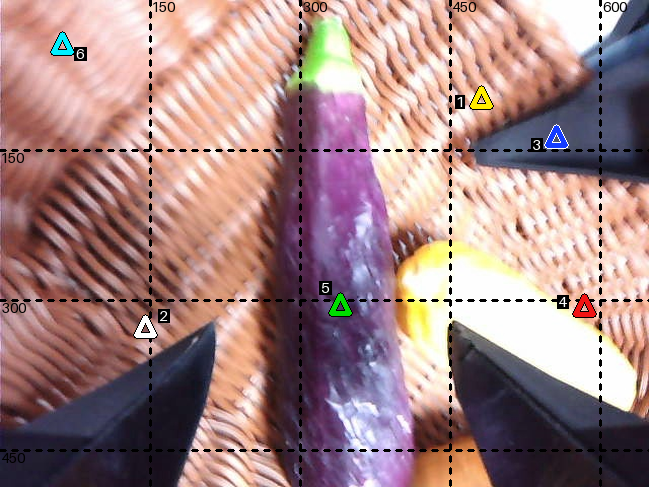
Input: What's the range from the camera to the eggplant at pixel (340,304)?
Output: 114 mm
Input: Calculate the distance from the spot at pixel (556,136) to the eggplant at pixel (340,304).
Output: 84 mm
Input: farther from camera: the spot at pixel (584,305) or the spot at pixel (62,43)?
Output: the spot at pixel (584,305)
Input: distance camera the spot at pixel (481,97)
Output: 148 mm
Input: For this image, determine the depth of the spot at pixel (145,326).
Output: 132 mm
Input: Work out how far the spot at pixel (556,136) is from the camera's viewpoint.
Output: 138 mm
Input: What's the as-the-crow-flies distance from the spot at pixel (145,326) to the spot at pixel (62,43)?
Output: 80 mm
